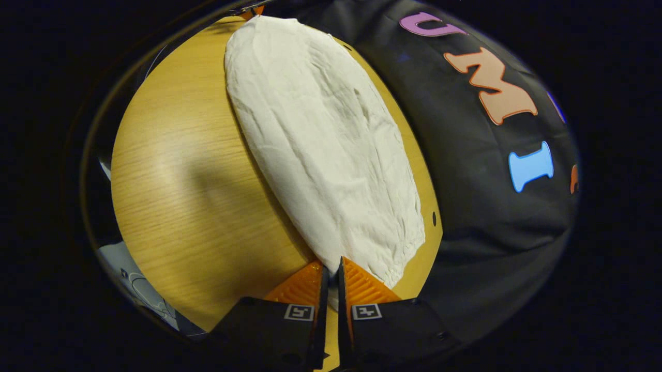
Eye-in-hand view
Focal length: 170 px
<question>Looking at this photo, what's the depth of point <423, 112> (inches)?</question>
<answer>19.1</answer>
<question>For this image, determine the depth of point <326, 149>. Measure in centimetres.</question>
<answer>16.6</answer>
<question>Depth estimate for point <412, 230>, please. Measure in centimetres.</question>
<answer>28.1</answer>
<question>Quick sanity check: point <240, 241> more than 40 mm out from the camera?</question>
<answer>Yes.</answer>
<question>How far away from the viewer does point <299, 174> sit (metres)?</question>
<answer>0.128</answer>
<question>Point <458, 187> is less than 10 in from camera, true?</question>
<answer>No.</answer>
